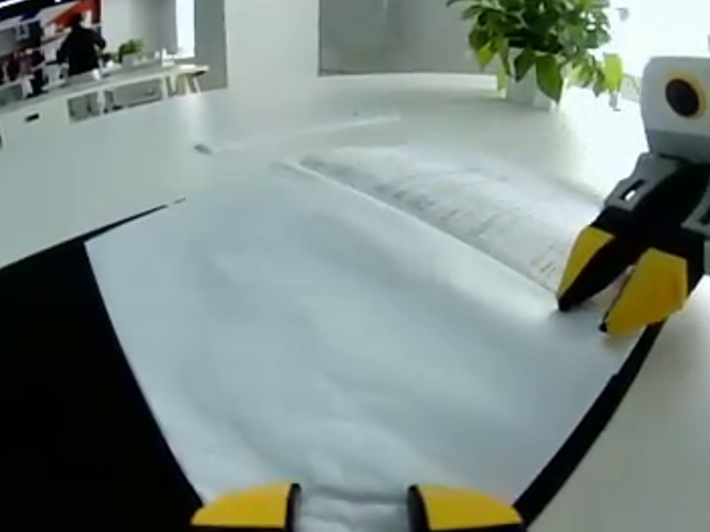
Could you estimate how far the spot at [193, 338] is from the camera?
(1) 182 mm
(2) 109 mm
(1) 182 mm
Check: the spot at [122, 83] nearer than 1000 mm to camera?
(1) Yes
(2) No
(2) No
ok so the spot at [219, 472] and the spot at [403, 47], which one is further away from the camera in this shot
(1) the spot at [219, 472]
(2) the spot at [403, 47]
(2) the spot at [403, 47]
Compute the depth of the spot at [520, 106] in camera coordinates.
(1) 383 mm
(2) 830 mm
(2) 830 mm
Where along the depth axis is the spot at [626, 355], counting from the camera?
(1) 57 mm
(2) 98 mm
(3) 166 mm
(3) 166 mm
